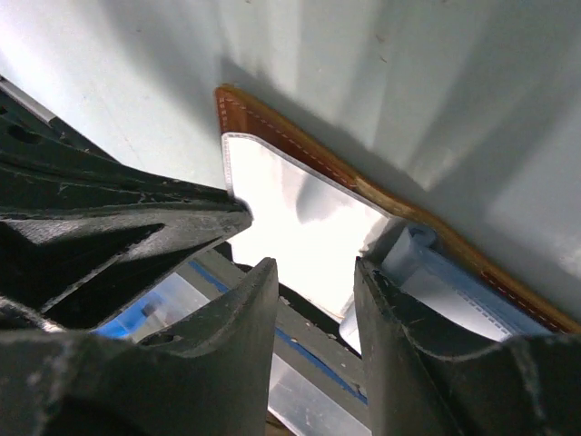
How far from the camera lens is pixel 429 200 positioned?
10.8 centimetres

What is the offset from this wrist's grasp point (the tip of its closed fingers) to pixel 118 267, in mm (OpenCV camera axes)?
(-78, 2, 10)

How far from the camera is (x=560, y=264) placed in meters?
0.09

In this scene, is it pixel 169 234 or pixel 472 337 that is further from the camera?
pixel 169 234

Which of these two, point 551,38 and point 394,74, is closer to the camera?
point 551,38

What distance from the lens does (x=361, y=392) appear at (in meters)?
0.27

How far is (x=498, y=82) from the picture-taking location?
0.244ft

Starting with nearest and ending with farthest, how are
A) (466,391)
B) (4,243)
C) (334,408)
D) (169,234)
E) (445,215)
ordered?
(466,391) → (445,215) → (4,243) → (169,234) → (334,408)

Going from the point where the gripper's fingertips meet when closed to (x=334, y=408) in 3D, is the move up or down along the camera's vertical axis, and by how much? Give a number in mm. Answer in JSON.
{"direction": "down", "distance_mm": 150}

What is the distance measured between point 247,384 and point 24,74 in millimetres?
316

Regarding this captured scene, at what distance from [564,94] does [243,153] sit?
0.331 feet

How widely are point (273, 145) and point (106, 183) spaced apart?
59mm

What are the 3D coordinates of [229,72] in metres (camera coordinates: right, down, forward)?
(-0.020, -0.048, 0.131)

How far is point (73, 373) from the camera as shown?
0.03m

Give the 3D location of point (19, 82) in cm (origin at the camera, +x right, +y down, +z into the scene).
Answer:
(-21.2, -10.6, 31.9)

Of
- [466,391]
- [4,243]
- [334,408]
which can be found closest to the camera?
[466,391]

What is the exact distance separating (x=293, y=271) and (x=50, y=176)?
0.10 metres

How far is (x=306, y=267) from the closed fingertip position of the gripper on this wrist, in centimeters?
2.9

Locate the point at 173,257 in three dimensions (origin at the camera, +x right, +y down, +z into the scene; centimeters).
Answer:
(-4.8, 1.6, 16.4)

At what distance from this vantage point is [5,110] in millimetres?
367

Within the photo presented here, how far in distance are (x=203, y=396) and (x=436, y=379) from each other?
32 millimetres

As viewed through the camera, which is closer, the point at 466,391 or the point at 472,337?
the point at 466,391

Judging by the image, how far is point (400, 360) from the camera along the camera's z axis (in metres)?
0.07

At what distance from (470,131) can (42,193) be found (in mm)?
122

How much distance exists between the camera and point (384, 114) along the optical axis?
3.89 inches

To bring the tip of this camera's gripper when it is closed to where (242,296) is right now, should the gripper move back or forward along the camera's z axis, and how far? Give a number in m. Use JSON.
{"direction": "back", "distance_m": 0.047}

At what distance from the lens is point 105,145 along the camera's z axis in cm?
28.0
